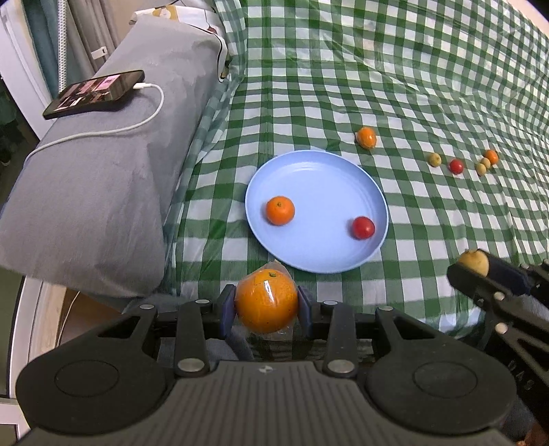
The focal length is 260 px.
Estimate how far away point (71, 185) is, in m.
0.194
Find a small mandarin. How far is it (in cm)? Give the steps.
Location: (280, 210)
Edge pixels: (264, 213), (294, 208)
Span in pixels = sqrt((294 - 264)**2 + (213 - 208)**2) = 30 px
Physical span ~ 3.9 cm
Depth = focal length * physical span / span in pixels = 260 * 3.9 / 30 = 33.8 cm
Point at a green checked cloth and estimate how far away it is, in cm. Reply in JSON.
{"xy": [395, 86], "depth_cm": 51.0}
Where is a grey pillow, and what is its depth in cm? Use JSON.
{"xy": [103, 165], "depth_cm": 21.8}
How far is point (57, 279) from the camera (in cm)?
16.6
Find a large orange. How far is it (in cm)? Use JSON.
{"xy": [267, 302], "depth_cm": 12.2}
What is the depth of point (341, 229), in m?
0.341
